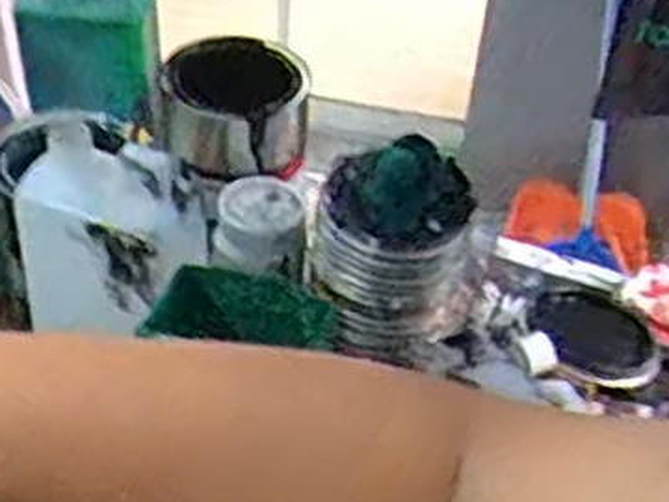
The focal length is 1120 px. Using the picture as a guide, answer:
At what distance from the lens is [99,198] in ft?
2.001

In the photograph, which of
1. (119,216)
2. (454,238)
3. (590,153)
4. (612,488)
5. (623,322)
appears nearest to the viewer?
(612,488)

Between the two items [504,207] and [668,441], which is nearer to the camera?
[668,441]

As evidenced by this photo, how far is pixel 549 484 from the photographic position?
0.352 metres

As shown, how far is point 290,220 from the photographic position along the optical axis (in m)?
0.789

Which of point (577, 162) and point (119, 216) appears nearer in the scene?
point (119, 216)

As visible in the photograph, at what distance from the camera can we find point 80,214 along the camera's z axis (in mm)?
608

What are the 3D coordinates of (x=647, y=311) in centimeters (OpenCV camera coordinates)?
(25.5, 4.9, 90.7)

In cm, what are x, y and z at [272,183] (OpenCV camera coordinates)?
(-4.5, -4.9, 81.1)

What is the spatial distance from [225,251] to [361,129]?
5.623 ft

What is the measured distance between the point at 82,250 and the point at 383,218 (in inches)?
7.94

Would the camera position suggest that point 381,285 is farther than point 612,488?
Yes

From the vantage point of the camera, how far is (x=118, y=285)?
636 millimetres

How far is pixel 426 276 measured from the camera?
2.455 ft

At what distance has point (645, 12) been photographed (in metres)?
2.561

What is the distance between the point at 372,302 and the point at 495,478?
400 mm

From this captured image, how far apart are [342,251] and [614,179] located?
1774 mm

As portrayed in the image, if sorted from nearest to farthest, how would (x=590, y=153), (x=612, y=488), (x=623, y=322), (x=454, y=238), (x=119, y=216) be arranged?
(x=612, y=488) < (x=119, y=216) < (x=454, y=238) < (x=623, y=322) < (x=590, y=153)

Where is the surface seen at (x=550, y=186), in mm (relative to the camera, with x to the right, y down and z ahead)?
(466, -137, 2415)

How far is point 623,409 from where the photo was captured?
81.2 cm

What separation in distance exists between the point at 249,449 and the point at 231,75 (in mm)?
595

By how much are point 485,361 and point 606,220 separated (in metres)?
1.831

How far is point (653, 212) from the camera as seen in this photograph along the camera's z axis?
2515 millimetres
